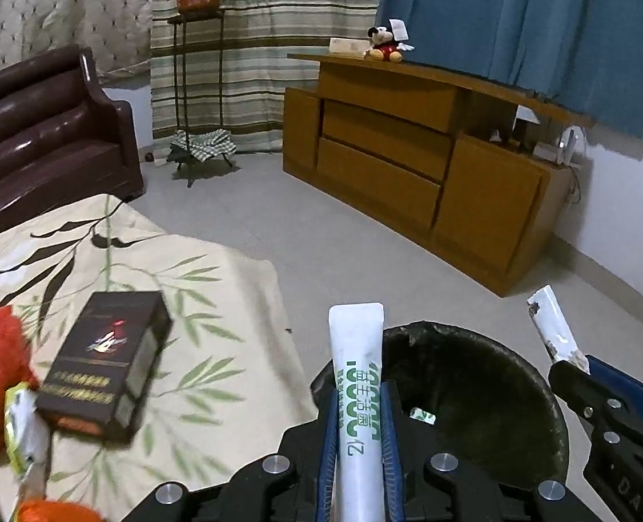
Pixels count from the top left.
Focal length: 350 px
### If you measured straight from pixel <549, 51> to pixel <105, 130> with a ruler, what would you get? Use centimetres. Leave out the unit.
209.4

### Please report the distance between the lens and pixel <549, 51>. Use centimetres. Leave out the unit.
102.0

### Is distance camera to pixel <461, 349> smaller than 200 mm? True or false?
false

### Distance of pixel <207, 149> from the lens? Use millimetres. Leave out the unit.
1807

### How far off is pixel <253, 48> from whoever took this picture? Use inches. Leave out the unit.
70.3

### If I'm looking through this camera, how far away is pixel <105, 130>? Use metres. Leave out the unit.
1.518

